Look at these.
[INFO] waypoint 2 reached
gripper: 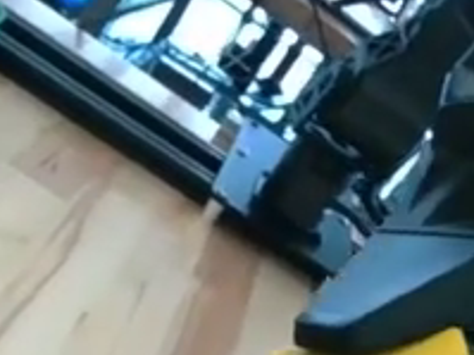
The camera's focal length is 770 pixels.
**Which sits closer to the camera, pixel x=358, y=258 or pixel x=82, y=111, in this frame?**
Comparing pixel x=358, y=258 and pixel x=82, y=111, the smaller distance from the camera belongs to pixel x=358, y=258.

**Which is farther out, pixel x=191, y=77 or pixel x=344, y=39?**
Of pixel x=191, y=77 and pixel x=344, y=39, the one sitting further away is pixel x=191, y=77.

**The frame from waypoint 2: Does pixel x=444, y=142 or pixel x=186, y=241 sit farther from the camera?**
Given pixel x=444, y=142 and pixel x=186, y=241, the farther one from the lens is pixel x=186, y=241.

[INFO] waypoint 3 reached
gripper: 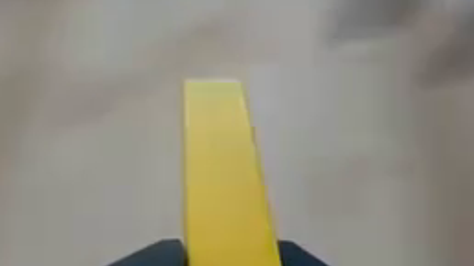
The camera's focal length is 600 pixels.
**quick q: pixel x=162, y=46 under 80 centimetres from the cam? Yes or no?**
yes

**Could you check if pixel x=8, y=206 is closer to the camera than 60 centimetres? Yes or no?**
yes

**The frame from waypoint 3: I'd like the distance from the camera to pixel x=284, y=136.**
The distance between the lens and pixel x=284, y=136 is 31.5 centimetres.

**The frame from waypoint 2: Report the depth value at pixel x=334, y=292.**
The photo places pixel x=334, y=292 at a depth of 11.8 centimetres.

